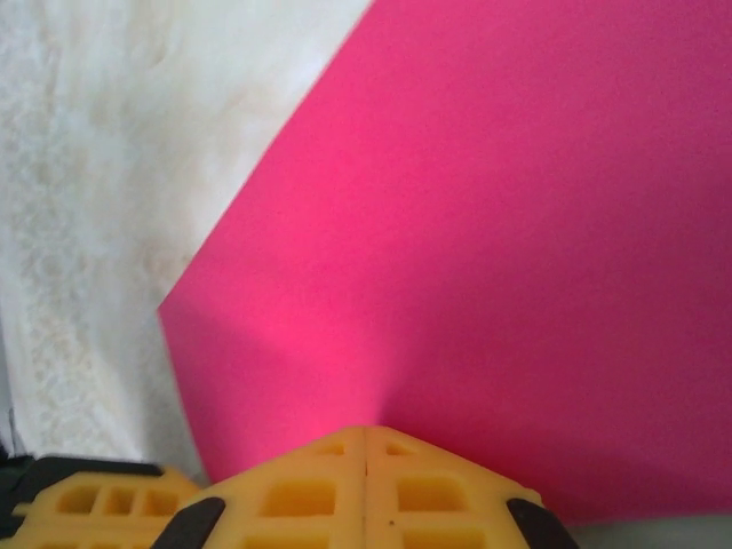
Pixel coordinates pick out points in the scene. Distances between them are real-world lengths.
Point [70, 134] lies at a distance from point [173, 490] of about 18.3 cm.
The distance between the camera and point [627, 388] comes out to 6.1 cm.
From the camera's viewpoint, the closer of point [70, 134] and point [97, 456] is point [70, 134].
